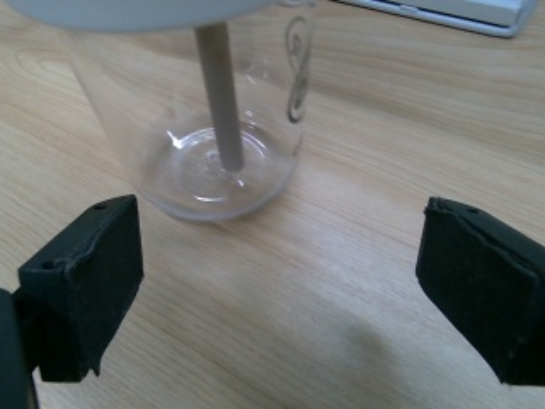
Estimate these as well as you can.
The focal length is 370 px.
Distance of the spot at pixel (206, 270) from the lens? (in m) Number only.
0.134
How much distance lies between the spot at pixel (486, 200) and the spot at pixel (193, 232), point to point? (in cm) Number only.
11.6
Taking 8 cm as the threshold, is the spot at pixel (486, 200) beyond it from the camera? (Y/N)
Y
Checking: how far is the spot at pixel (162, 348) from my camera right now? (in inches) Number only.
4.6
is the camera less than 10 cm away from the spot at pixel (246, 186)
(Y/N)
N
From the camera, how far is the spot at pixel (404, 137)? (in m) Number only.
0.171
